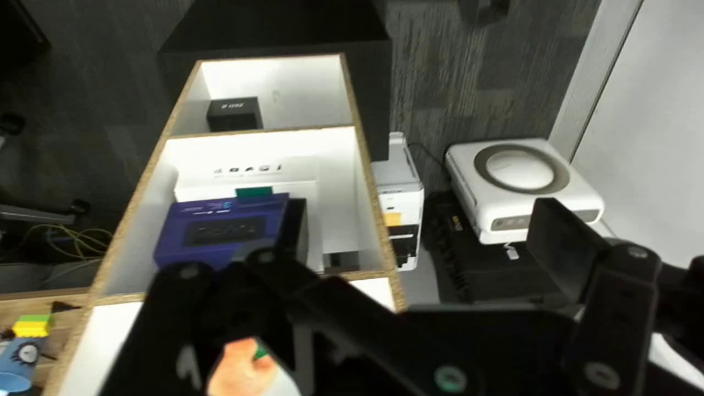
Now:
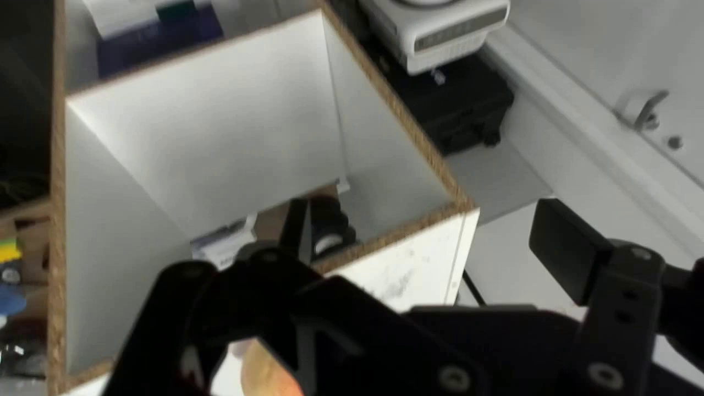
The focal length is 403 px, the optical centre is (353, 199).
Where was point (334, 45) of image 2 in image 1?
hidden
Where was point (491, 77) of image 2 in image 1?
hidden
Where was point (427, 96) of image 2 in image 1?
[494, 270]
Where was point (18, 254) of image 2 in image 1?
[45, 333]
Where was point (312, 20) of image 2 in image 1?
[372, 274]
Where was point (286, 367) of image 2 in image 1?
on the gripper
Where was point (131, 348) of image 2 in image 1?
on the gripper
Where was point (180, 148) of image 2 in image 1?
hidden
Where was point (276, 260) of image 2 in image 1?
on the gripper
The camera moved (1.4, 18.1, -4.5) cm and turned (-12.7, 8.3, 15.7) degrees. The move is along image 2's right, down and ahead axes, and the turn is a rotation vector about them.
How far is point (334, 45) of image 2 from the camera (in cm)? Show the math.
In image 1: hidden, so can't triangulate
Depth by eye: about 44.6 cm
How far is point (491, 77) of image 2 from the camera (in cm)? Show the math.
In image 1: hidden, so can't triangulate
Depth by eye: about 135.7 cm
